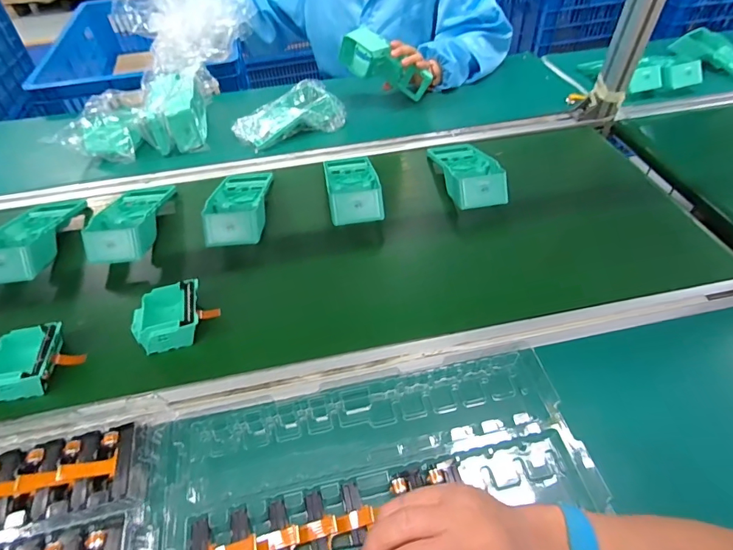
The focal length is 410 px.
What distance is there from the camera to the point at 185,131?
2.547 ft

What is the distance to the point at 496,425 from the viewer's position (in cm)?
42.1

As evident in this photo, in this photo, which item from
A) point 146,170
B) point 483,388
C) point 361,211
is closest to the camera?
point 483,388

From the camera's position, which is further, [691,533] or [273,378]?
[273,378]

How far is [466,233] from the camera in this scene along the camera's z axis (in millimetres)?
656

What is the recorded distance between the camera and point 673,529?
0.282 meters

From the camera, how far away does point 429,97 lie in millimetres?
940

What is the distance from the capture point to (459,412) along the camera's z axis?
442 mm

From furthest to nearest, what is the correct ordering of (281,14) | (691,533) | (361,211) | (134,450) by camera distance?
(281,14) → (361,211) → (134,450) → (691,533)

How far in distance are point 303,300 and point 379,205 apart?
0.595ft

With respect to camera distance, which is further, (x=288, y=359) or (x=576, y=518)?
(x=288, y=359)

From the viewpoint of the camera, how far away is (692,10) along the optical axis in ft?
6.200

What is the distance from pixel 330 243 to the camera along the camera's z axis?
62.2 centimetres

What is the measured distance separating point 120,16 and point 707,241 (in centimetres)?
120.5

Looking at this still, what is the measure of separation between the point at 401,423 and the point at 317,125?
0.613m

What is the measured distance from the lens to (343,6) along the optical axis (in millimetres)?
1027

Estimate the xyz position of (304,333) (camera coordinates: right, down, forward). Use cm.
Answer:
(-8.5, 8.1, 56.8)

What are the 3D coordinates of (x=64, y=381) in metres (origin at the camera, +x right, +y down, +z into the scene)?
(-0.355, 0.125, 0.489)

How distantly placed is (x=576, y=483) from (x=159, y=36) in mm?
1143

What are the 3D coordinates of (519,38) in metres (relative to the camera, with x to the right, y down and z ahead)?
(0.731, -1.128, 1.975)

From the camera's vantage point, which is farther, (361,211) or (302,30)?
(302,30)

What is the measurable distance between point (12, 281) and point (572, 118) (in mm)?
1002

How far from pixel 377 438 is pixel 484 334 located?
184 millimetres
